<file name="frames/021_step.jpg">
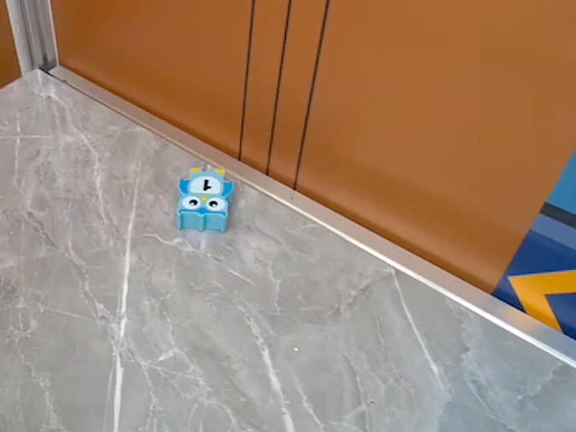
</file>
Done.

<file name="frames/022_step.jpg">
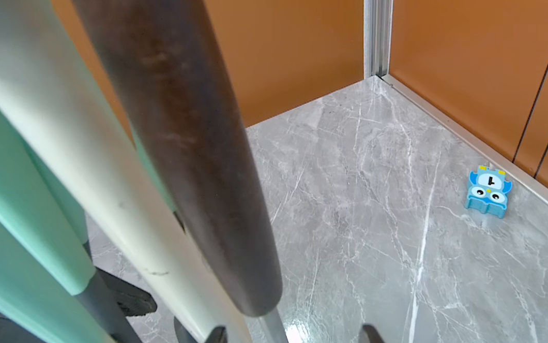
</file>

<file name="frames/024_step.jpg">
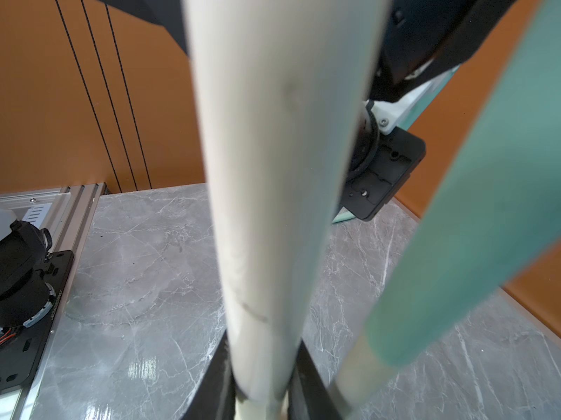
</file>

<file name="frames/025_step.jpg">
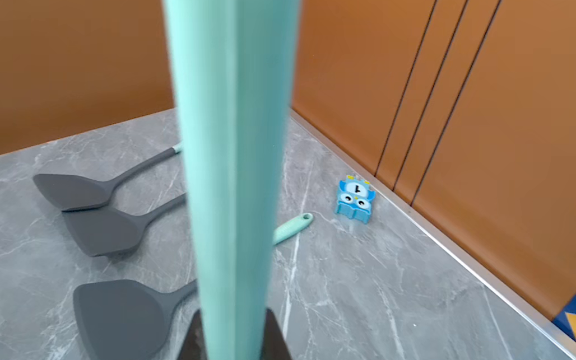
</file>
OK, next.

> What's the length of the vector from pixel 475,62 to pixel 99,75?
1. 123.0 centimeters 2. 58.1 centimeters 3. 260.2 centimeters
2
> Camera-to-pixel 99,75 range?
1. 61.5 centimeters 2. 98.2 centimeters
1
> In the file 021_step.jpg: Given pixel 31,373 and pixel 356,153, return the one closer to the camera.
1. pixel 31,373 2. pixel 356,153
1
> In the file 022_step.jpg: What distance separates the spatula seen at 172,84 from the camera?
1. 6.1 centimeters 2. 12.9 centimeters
1
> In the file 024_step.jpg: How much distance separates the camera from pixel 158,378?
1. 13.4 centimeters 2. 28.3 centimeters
2
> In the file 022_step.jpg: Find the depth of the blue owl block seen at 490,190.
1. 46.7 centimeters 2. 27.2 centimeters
1
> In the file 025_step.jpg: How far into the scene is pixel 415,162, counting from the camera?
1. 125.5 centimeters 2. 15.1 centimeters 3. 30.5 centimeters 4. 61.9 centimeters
4
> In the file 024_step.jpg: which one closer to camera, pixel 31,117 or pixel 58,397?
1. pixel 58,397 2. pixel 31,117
1
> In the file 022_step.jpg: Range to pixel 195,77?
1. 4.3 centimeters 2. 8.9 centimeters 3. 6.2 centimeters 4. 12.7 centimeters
3
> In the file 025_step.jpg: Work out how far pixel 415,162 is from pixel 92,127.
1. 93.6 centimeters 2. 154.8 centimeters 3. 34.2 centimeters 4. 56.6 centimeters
4
